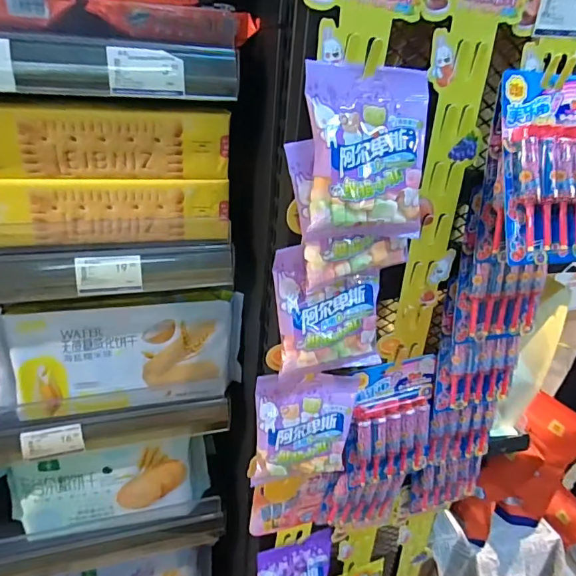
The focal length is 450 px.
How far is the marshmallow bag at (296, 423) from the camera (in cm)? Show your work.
Opposite edges: (304, 375), (303, 475)
Real size: about 11.4 cm
Apparent size = sqrt((304 - 303)^2 + (475 - 375)^2) = 100 px
Distance from the camera = focal length * real size / apparent size = 450 * 11.4 / 100 = 51.3 cm
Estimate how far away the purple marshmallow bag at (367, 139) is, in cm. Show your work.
Opposite edges: (359, 65), (359, 235)
Real size: about 14.6 cm
Apparent size = 235 - 65 = 170 px
Distance from the camera = focal length * real size / apparent size = 450 * 14.6 / 170 = 38.6 cm
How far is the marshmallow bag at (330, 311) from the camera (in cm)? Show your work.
Opposite edges: (301, 245), (301, 370)
Real size: about 12.6 cm
Apparent size = 370 - 245 = 125 px
Distance from the camera = focal length * real size / apparent size = 450 * 12.6 / 125 = 45.4 cm
